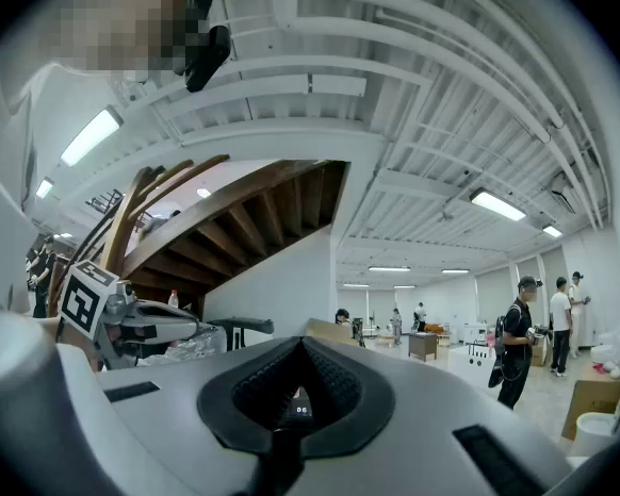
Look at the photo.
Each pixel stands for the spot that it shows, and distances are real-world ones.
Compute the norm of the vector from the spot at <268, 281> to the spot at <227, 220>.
It comes to 109 cm.
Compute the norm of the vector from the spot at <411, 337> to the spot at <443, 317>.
It comes to 115 cm.
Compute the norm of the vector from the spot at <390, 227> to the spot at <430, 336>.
It comes to 350 cm.
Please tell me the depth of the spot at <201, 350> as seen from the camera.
About 71 cm.
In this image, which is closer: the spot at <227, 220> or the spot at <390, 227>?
the spot at <227, 220>
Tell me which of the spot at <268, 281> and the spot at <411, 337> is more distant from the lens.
My answer is the spot at <411, 337>.
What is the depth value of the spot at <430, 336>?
345 cm, roughly.
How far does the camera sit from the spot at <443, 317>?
375 cm.
